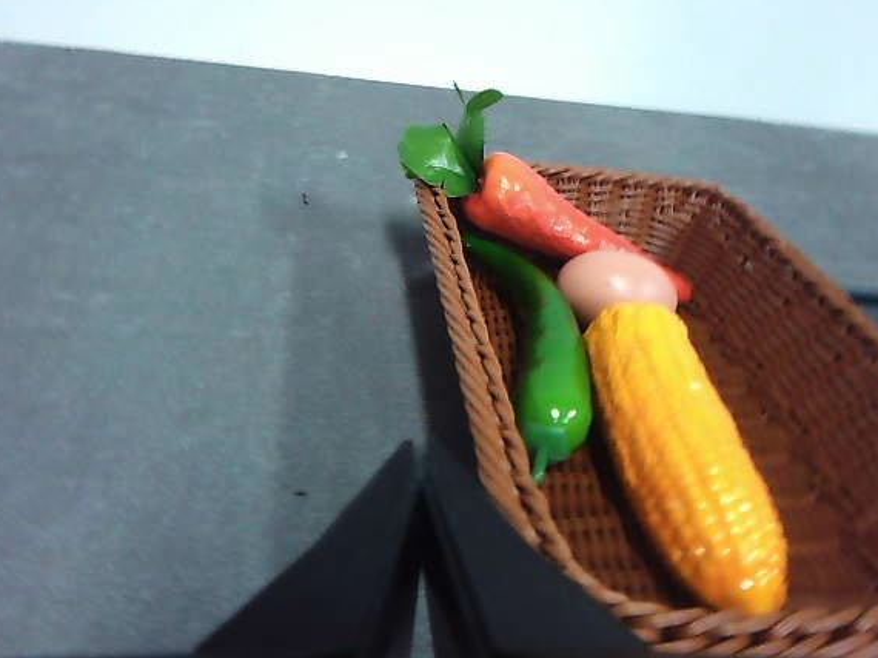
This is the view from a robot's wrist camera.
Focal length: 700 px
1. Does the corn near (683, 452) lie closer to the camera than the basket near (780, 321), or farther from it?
closer
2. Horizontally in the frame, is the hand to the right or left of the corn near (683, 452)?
left
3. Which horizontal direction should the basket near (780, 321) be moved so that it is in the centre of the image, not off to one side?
left
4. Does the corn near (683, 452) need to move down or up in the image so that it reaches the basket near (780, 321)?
up
